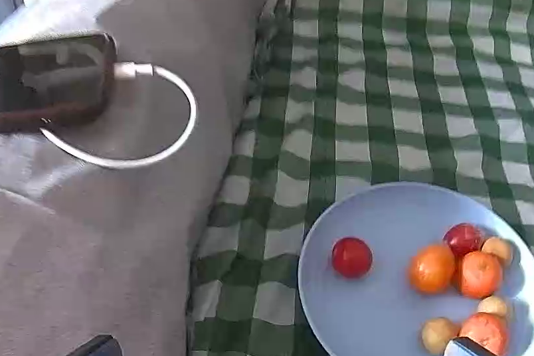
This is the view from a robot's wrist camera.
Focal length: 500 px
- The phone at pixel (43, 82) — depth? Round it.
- 0.24m
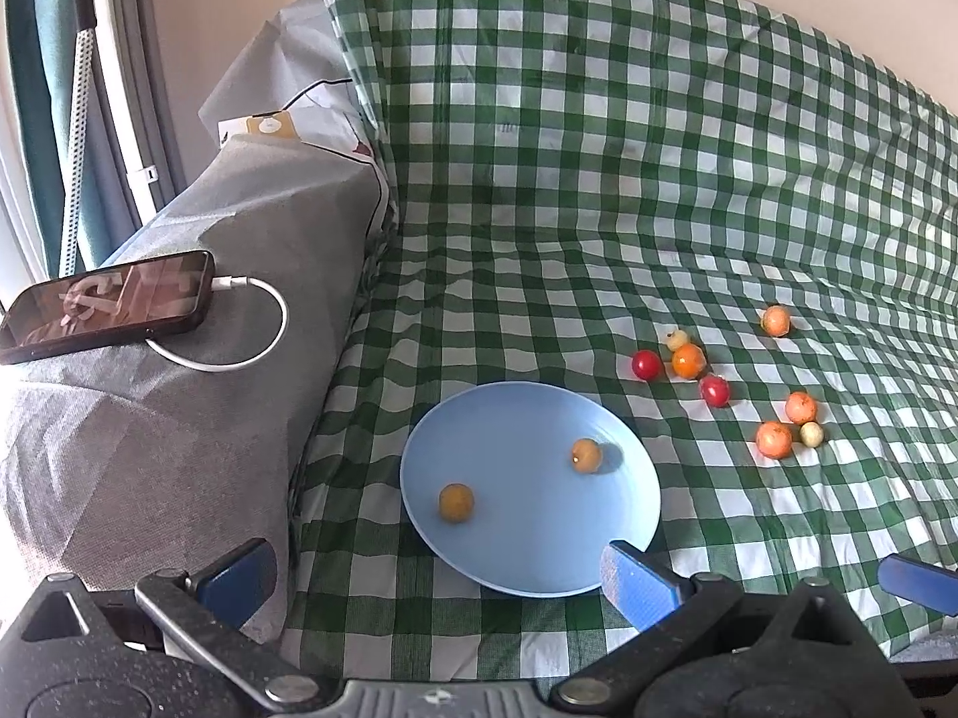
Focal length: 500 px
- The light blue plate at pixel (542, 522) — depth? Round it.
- 0.34m
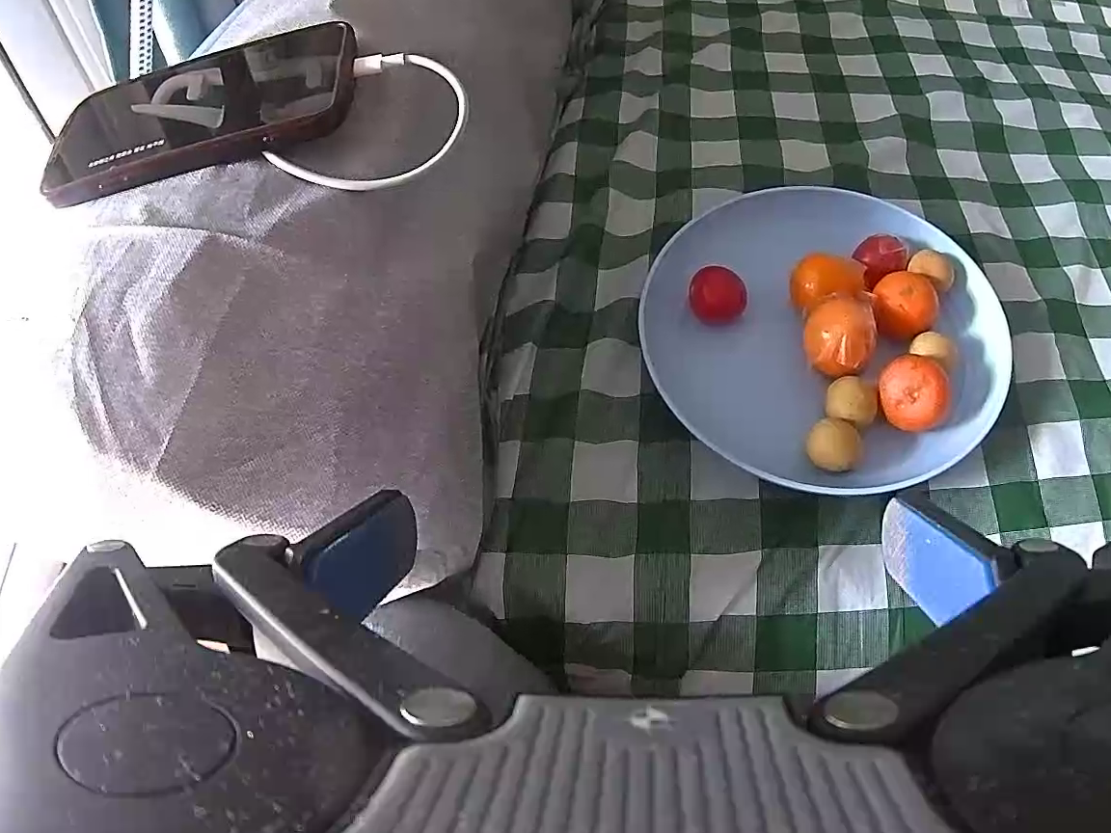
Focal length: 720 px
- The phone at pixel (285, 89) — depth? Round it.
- 0.25m
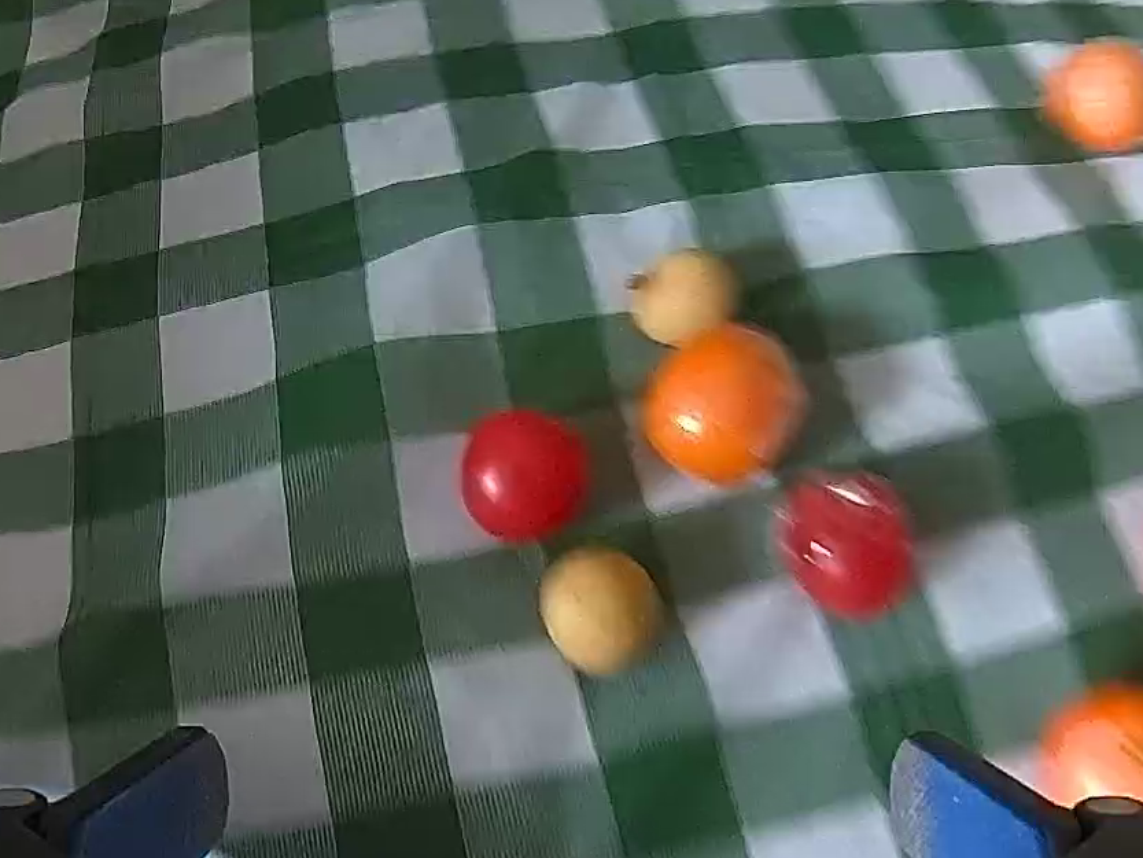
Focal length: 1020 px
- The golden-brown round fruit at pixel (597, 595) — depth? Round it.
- 0.21m
